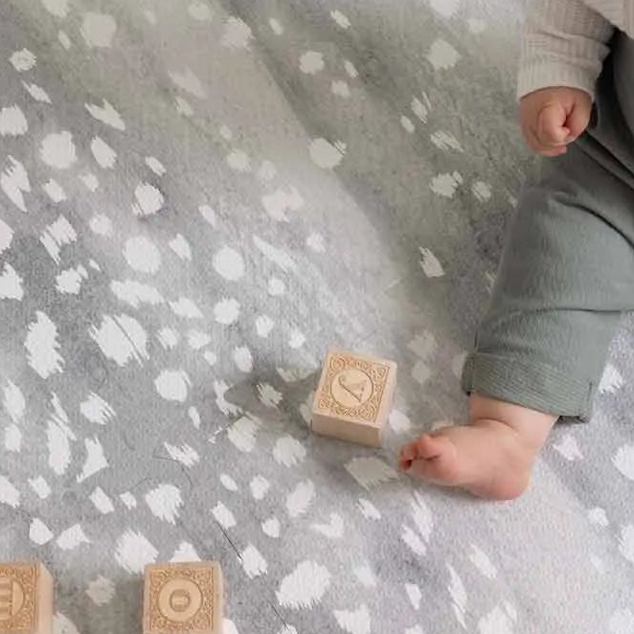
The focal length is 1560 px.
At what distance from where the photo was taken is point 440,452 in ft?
3.11

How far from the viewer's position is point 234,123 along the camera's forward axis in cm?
110

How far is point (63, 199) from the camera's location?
107cm

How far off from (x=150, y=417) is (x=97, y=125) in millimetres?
217

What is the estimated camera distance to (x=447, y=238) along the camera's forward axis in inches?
42.0

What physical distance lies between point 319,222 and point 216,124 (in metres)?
0.10

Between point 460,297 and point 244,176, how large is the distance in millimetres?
171

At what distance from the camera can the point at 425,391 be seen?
3.38 feet

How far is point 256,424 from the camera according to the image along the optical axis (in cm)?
102

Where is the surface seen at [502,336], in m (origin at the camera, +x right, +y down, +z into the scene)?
(0.12, 0.01, 1.00)

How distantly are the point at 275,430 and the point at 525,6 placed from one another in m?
0.38

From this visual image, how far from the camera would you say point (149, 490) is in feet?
3.28

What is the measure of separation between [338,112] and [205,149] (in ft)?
0.32

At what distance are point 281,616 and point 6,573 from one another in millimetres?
166

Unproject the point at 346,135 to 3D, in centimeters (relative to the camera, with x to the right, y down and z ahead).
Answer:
(2, -13, 109)

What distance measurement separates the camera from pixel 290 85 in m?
1.11

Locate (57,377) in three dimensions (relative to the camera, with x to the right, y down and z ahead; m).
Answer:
(-0.17, 0.04, 1.03)

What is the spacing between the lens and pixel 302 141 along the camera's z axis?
3.59 feet
